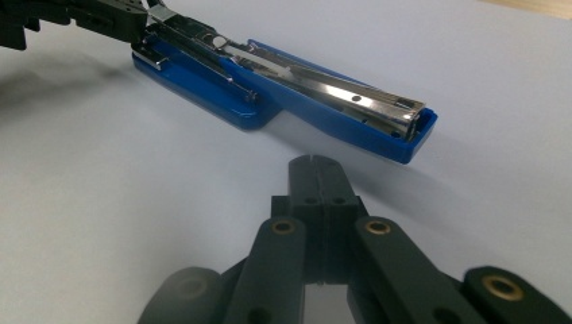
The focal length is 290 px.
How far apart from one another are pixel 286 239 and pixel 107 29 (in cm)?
20.0

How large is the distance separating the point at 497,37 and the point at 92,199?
276 millimetres

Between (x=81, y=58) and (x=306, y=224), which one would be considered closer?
(x=306, y=224)

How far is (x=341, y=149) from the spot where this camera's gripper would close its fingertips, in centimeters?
5.2

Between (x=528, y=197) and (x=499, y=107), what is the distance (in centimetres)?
5.9

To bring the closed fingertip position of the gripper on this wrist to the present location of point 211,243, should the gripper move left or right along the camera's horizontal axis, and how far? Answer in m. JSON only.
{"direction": "left", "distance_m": 0.042}

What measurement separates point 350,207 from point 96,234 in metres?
0.127

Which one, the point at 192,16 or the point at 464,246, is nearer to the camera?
the point at 464,246

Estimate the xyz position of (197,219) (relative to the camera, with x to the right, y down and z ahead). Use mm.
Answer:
(-42, 27, 140)

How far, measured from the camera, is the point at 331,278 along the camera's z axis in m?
0.078

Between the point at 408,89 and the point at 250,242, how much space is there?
131 millimetres

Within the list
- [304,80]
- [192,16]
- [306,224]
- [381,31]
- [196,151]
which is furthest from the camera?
[192,16]

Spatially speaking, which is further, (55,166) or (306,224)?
(55,166)

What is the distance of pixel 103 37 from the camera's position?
0.842 ft

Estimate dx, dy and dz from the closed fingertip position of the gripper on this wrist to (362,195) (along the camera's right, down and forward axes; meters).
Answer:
(0.028, 0.007, 0.027)

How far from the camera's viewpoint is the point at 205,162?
0.526 ft

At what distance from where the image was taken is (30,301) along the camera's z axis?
0.407 feet

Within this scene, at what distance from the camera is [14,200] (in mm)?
157

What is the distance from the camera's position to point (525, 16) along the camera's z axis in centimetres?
21.5

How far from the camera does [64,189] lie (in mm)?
158

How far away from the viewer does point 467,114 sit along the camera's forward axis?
16.3cm

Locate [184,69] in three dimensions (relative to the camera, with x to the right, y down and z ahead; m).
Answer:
(-0.068, -0.063, 0.196)

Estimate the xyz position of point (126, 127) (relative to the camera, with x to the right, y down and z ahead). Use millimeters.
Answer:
(-100, -22, 184)

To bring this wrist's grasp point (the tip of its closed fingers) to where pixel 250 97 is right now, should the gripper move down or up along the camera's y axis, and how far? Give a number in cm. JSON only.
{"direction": "up", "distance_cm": 4.5}

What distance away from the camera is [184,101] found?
0.635ft

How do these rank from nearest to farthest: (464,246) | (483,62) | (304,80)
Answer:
(464,246), (304,80), (483,62)

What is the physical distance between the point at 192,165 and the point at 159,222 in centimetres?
3.5
